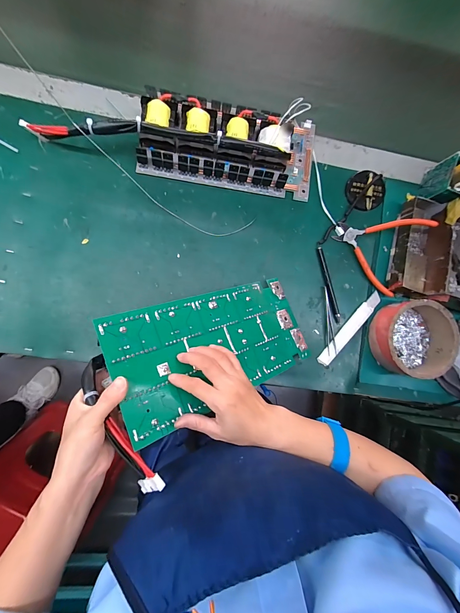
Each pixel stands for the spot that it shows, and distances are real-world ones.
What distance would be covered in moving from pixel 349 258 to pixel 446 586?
40.0 cm

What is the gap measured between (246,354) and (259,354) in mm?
22

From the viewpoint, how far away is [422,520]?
0.773 ft

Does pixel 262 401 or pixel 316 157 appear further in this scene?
pixel 316 157

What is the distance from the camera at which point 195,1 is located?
47.6cm

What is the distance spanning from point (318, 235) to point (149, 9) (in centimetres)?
49.0

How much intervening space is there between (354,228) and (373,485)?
369 mm

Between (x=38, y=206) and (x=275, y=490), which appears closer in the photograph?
(x=275, y=490)

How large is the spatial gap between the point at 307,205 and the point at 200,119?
0.709 ft

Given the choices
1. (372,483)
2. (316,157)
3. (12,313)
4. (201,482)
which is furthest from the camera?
(316,157)

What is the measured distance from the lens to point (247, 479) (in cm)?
24.0

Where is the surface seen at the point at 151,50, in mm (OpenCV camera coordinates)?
(-137, -449, 469)

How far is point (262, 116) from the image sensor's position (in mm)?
410

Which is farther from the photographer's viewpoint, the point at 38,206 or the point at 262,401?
the point at 38,206

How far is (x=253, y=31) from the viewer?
1.554 feet

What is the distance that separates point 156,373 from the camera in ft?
0.974

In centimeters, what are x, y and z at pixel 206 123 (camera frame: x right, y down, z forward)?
(-3.5, -27.8, 40.8)

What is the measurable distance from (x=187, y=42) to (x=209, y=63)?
5.3 cm

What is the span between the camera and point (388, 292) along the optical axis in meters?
0.455

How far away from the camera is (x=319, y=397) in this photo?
1.104m

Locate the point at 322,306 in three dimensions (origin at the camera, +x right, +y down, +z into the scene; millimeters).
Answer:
(159, 0, 460)

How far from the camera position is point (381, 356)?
0.443 m

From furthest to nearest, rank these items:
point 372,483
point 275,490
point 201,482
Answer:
point 372,483
point 201,482
point 275,490
